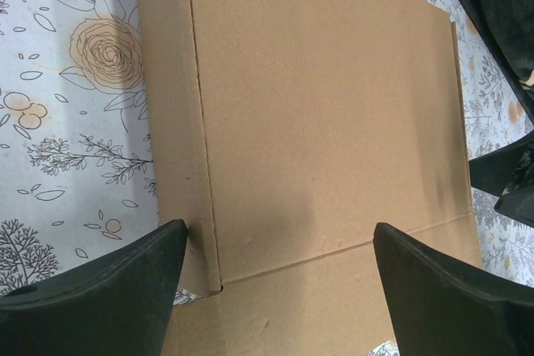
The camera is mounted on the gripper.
Need the left-right offset of the plain brown corrugated-cardboard paper box at (305, 114) wrt the fingertips. Report lengths in m. Number only. Count left as positive.
-0.013
fingertips to the plain brown corrugated-cardboard paper box at (305, 114), forward component along the gripper's axis only in m? Number only.
0.064
